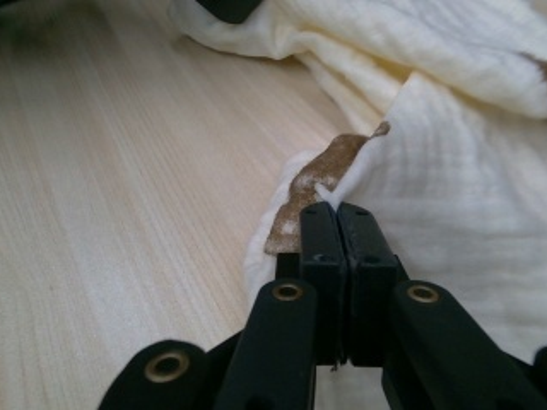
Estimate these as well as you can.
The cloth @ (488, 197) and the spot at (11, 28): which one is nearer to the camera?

The cloth @ (488, 197)

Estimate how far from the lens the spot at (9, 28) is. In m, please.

Around 0.231m

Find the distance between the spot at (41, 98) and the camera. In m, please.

Around 0.197m

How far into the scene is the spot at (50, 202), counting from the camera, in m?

Around 0.164m

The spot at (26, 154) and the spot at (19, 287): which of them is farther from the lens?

The spot at (26, 154)

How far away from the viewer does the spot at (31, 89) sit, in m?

Around 0.202m

